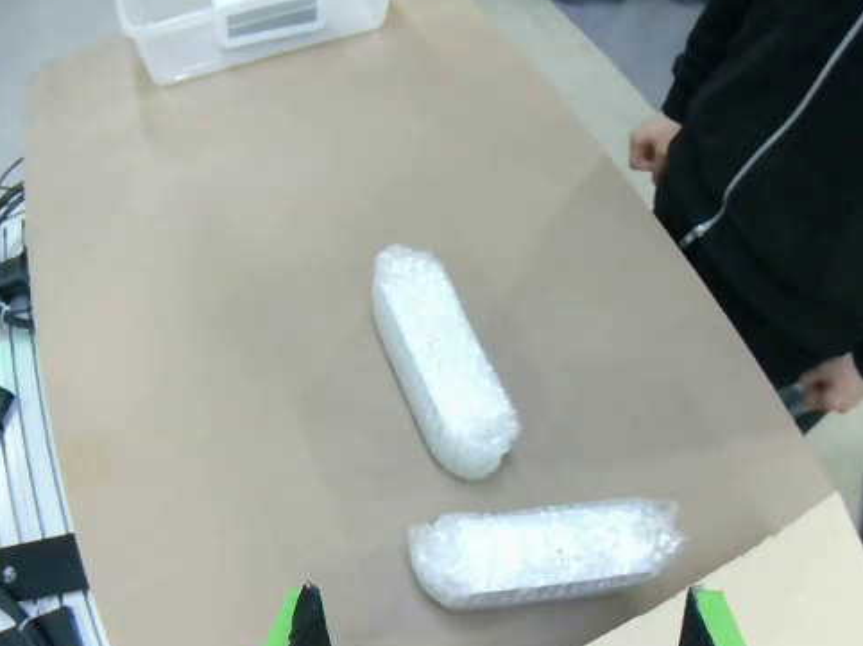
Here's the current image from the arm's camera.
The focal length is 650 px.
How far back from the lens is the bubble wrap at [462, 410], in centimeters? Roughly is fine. 43 cm
